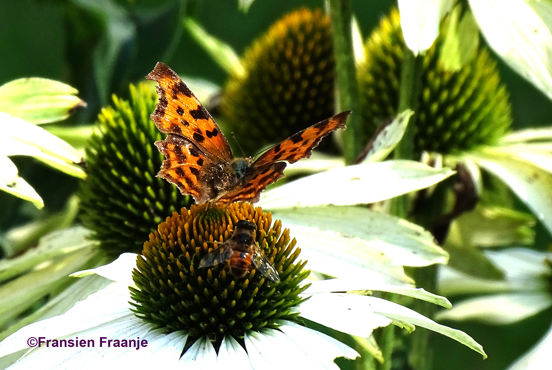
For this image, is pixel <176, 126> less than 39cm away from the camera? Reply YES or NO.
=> YES
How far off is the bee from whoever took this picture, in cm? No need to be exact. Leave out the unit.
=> 19
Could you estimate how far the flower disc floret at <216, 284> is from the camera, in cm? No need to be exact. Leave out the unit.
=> 20
